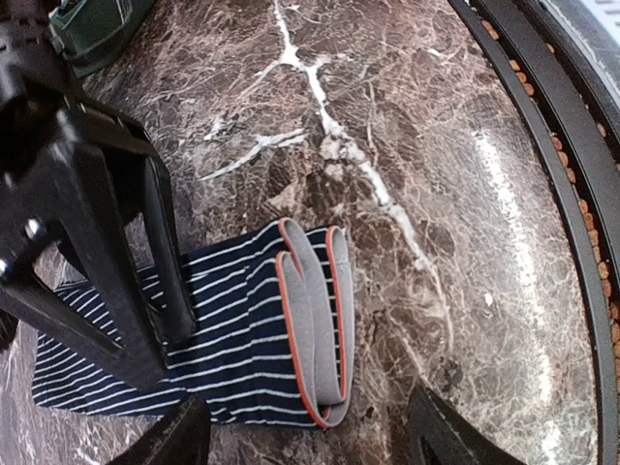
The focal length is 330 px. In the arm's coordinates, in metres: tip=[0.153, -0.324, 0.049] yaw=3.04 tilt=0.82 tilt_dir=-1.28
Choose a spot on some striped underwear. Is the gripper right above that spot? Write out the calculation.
Striped underwear: pixel (267, 356)
Going straight down, the gripper lands at: (335, 396)
Offset right in the image ≈ -0.023 m
Offset up in the image ≈ 0.017 m
Image right, in the arm's axes = (cos(yaw), sin(yaw)) = (cos(3.04), sin(3.04)) = (-0.995, 0.101)
Image up, in the arm's axes = (-sin(yaw), cos(yaw)) = (-0.101, -0.995)
Move = offset right × image right + offset up × image up = -0.023 × (-0.995, 0.101) + 0.017 × (-0.101, -0.995) = (0.021, -0.019) m
Target = tip + move = (0.153, -0.324) + (0.021, -0.019) = (0.174, -0.343) m
Length of the move = √(0.021² + (-0.019)²) = 0.028 m
Lined up (within 0.02 m)? 0.028 ≥ 0.02, so no
